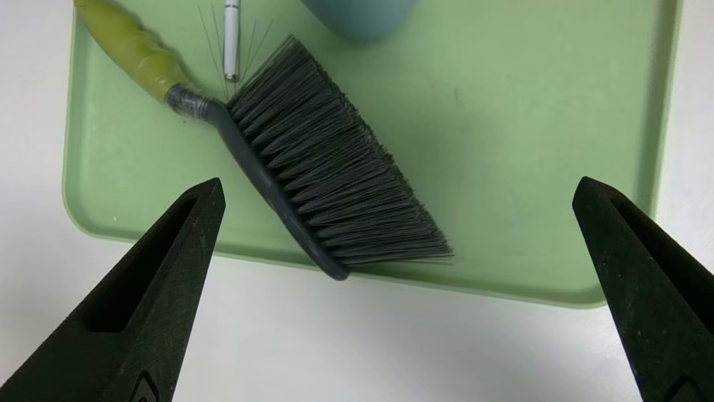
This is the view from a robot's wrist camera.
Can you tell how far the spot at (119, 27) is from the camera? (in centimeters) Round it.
30 centimeters
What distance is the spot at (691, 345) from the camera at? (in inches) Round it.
3 inches
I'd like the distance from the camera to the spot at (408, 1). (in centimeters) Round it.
26 centimeters
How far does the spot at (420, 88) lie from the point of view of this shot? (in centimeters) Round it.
28 centimeters
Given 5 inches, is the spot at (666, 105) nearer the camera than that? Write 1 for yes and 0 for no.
0
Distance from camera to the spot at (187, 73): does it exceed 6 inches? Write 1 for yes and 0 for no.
1
